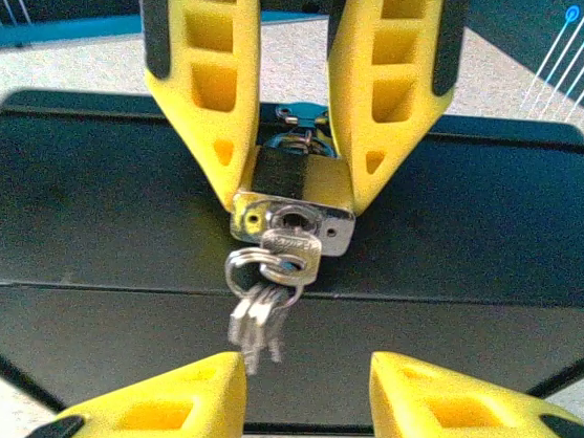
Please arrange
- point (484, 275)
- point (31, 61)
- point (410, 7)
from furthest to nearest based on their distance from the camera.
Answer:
point (31, 61), point (484, 275), point (410, 7)

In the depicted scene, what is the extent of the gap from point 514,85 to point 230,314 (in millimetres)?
578

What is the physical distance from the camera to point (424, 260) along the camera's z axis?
0.121 meters

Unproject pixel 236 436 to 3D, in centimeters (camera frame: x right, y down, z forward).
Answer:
(-1.1, 4.5, 8.4)

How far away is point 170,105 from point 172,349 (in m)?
0.088

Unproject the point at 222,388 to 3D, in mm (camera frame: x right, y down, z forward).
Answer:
(-12, 30, 73)

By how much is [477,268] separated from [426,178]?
3.8cm

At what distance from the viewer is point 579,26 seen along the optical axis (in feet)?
1.663

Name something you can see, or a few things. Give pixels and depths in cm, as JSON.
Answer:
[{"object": "black box", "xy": [91, 206], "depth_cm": 12.8}]

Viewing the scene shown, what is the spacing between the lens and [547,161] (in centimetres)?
15.6

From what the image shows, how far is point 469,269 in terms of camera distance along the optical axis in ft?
0.395

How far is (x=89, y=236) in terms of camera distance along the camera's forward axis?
0.121m

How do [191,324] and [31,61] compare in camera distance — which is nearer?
[191,324]

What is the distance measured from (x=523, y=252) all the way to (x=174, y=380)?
109 mm

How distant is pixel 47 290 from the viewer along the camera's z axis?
0.113 meters

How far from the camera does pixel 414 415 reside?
0.205ft

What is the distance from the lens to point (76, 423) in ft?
0.206

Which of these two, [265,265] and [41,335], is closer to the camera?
[265,265]
